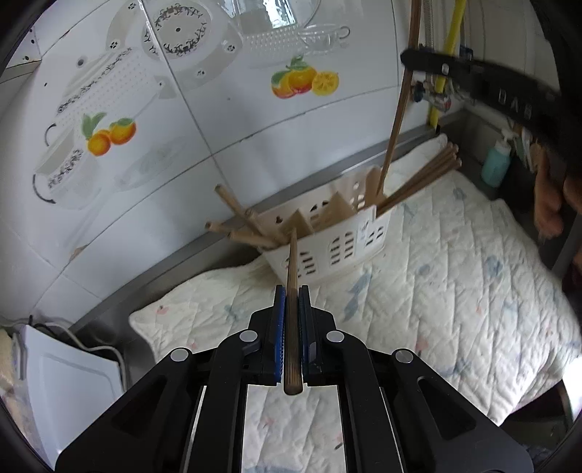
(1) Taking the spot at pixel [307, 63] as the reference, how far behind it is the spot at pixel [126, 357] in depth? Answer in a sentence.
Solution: I'd say 12.6 cm.
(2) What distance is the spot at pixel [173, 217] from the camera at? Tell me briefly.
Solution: Close to 28.4 cm.
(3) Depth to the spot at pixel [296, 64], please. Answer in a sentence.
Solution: It's roughly 21.7 cm from the lens.
